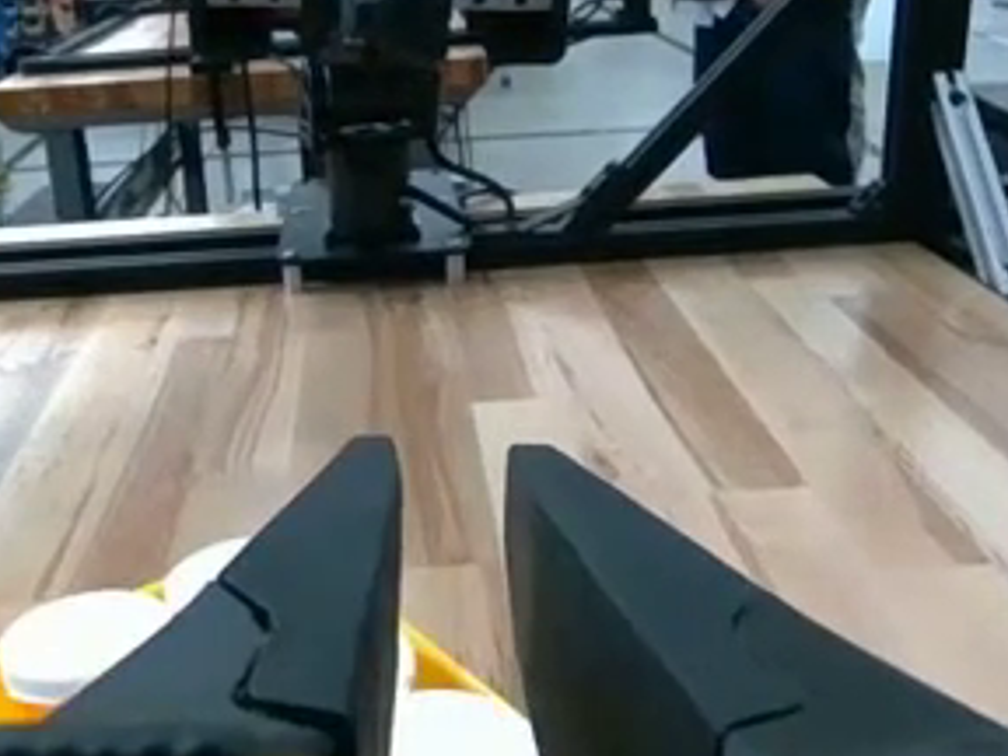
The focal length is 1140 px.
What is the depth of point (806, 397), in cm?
53.7
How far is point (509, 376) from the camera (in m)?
0.587
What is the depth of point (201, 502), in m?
0.487
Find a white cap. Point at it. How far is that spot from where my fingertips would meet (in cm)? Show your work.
Where the fingertips would meet: at (466, 505), depth ≈ 11.0 cm
White cap: at (78, 631), depth ≈ 28.9 cm
Ahead = object depth - fingertip depth = 28.9 - 11.0 = 17.9 cm
Right of the fingertips ≈ -8.2 cm
Down from the fingertips ≈ 6.4 cm
Distance = √(ahead² + right² + down²) = √(17.9² + (-8.2)² + 6.4²) = 20.7 cm
